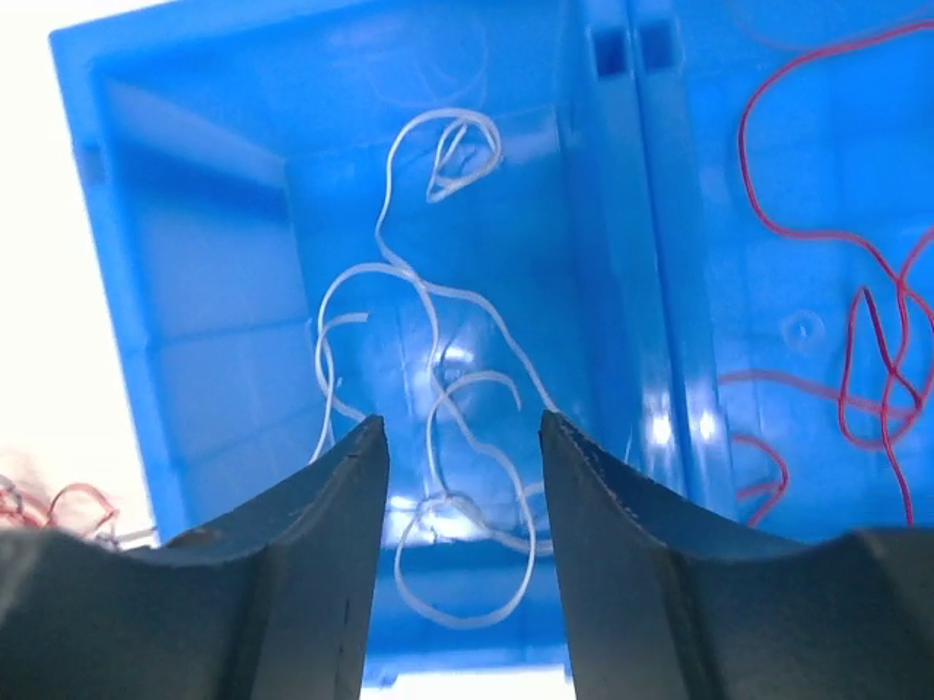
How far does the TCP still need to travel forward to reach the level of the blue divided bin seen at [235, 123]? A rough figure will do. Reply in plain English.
Measured along the approach axis, the fingertips are short of the blue divided bin seen at [235, 123] by 4 in.
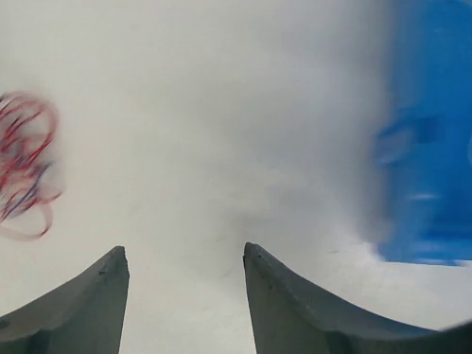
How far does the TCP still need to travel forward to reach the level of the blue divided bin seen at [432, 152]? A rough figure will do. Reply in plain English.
Measured along the approach axis, the fingertips are short of the blue divided bin seen at [432, 152] by 4 in.
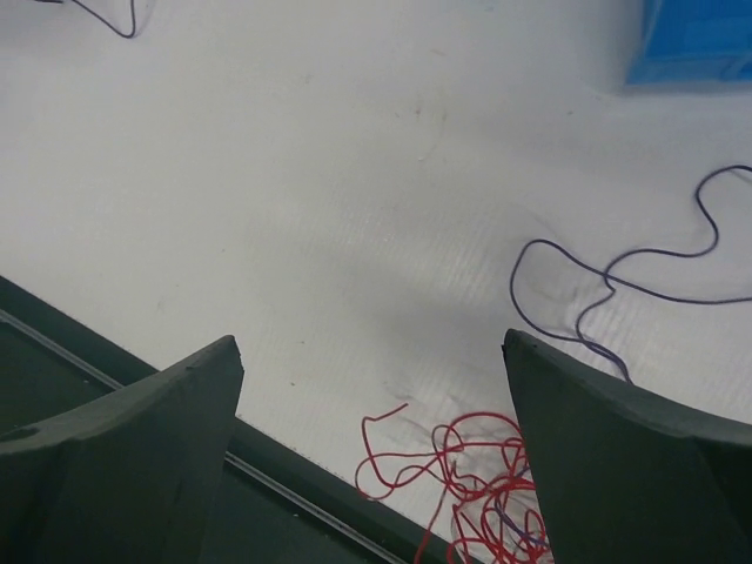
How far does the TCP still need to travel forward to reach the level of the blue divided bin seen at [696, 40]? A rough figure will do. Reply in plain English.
Measured along the approach axis, the fingertips are short of the blue divided bin seen at [696, 40] by 5 in.
